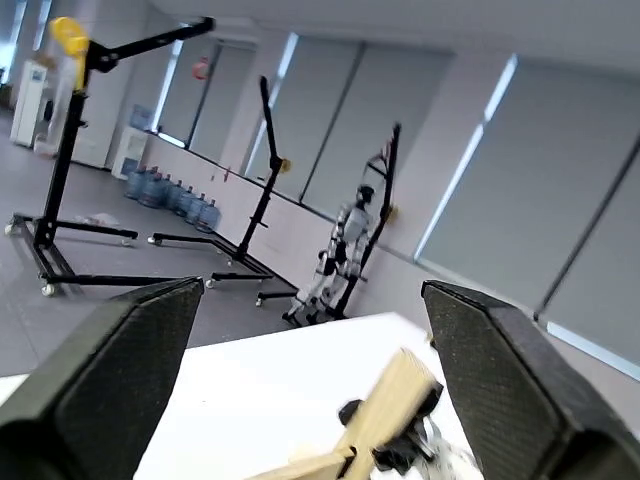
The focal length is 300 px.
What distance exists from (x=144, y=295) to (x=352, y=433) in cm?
27.5

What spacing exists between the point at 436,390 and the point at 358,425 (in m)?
0.084

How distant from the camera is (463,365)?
74 mm

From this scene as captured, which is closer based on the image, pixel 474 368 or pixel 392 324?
pixel 474 368

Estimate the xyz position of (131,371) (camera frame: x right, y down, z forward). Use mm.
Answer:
(-39, 23, 64)

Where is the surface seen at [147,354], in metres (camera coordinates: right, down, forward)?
(-0.039, 0.021, 0.069)

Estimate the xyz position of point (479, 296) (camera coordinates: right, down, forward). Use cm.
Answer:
(4.0, 0.9, 7.7)

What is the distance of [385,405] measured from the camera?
27.8 cm

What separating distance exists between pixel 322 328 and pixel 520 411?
0.909 m

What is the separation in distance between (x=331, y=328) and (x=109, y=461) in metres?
0.937

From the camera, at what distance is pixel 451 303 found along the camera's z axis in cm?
8.2

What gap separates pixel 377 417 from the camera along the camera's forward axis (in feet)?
0.912

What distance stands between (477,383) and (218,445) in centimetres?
46.0

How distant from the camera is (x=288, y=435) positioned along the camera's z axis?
0.494m

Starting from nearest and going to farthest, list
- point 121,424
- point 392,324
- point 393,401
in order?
point 121,424, point 393,401, point 392,324

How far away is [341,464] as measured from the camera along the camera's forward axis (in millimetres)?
282

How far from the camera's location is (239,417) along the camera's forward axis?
19.12 inches

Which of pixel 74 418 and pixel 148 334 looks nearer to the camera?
pixel 74 418

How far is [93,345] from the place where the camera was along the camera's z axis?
5.6 cm

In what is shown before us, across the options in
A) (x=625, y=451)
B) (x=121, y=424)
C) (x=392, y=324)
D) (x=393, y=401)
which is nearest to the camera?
(x=625, y=451)

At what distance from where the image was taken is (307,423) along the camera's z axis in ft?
1.762

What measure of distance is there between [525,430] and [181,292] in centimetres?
8.4
